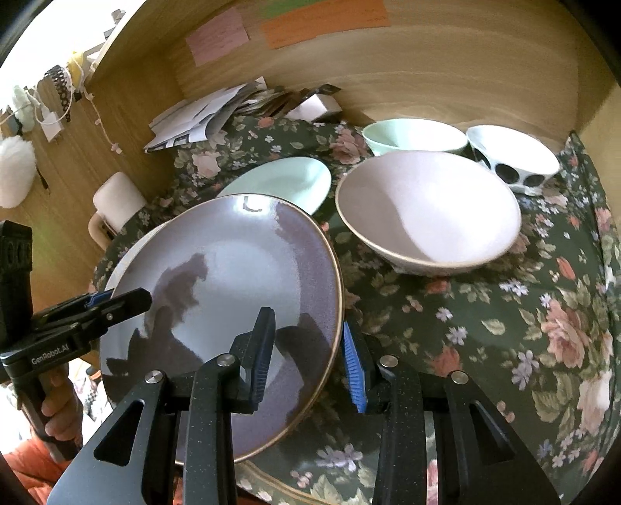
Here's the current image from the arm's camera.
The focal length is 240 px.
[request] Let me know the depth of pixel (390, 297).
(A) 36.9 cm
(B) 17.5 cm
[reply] B
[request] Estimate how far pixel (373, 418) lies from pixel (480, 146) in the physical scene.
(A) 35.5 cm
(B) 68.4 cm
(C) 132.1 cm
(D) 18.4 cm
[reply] A
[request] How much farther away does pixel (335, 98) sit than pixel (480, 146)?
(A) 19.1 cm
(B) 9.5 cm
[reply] B
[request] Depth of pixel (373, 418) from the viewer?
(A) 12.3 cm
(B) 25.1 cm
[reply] A
